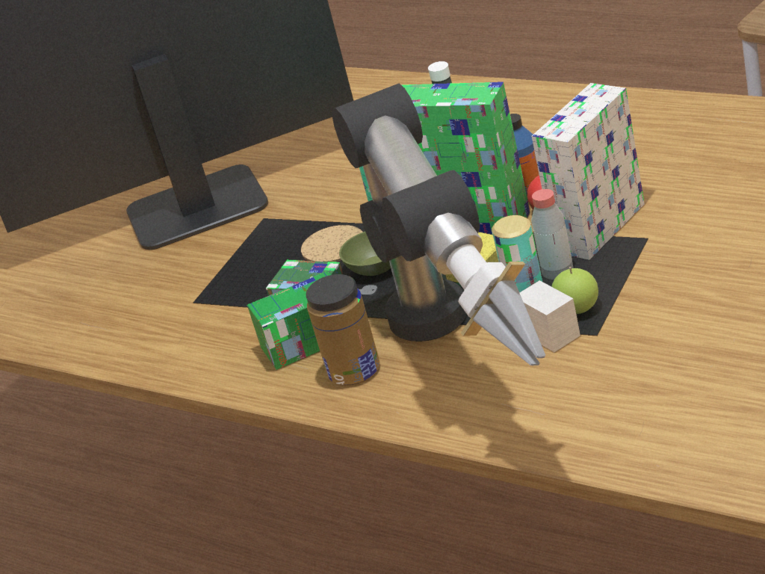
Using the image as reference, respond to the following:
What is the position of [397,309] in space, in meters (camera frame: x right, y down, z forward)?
(0.021, 0.032, 2.285)

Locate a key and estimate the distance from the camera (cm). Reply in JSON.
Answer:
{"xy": [368, 290], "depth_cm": 240.2}

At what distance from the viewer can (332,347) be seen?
2.187 meters

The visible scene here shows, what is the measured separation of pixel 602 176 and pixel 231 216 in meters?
0.651

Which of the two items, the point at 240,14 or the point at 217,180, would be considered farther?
the point at 217,180

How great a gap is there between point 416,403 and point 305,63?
2.436 feet

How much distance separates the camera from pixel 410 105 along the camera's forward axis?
212.5 cm

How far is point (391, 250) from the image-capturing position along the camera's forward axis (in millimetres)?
2189

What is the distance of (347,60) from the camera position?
15.144ft

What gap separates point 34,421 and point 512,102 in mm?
1317

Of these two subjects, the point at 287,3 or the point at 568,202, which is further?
the point at 287,3

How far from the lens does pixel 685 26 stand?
4324mm

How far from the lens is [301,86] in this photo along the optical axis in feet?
8.804

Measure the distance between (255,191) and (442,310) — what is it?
57.4cm

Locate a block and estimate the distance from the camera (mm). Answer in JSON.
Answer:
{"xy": [551, 315], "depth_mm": 2156}

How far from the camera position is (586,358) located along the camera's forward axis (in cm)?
215.9

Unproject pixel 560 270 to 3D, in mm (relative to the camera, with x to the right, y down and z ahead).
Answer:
(250, -23, 2316)

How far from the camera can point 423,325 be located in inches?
88.59

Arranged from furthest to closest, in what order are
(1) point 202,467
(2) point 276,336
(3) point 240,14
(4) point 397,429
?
(1) point 202,467, (3) point 240,14, (2) point 276,336, (4) point 397,429
